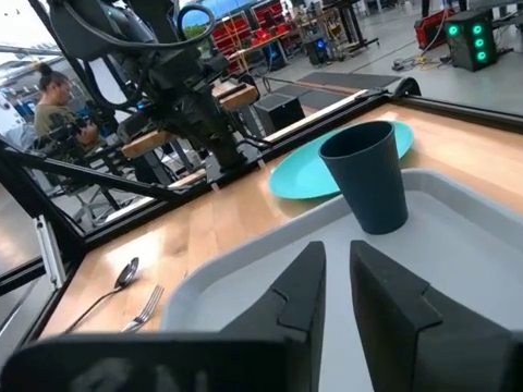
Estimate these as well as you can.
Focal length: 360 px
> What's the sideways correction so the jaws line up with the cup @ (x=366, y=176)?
Right by 1.8 in.
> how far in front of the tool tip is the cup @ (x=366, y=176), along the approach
Approx. 9.3 in.
